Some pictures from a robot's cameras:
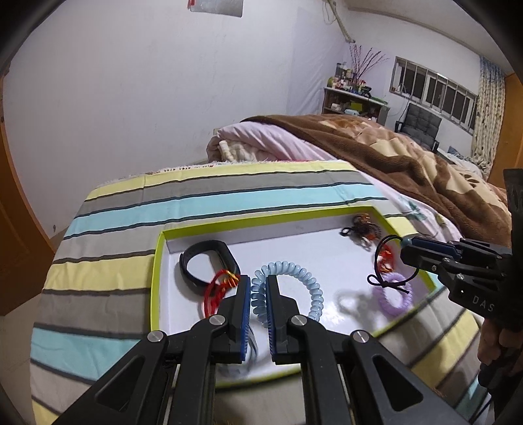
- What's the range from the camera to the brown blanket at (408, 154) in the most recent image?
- 23.6 inches
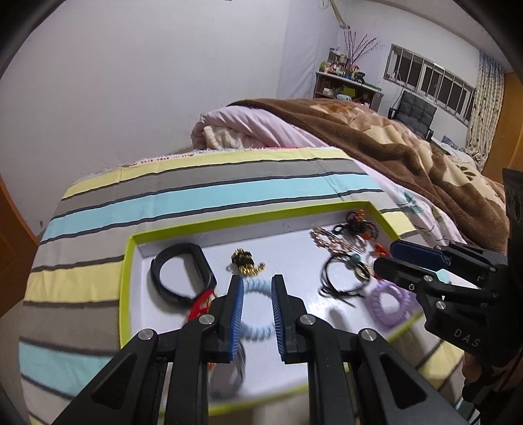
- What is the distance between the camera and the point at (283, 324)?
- 3.0 inches
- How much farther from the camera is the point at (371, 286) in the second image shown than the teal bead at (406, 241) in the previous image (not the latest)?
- 1.2 inches
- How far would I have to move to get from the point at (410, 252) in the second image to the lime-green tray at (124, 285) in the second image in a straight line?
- 9.7 inches
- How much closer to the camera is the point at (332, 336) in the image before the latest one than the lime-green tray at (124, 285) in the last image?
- 2.3 inches
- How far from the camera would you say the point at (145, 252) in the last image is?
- 6.9 inches
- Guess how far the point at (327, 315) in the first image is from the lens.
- 6.7 inches
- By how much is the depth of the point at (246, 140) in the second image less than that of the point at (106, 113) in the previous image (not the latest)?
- 5.6 inches
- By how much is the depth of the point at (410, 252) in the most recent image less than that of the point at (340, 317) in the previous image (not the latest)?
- 1.1 inches
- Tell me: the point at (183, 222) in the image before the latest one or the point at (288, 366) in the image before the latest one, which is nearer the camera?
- The point at (288, 366) in the image before the latest one
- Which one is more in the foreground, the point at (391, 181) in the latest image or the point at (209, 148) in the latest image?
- The point at (391, 181) in the latest image
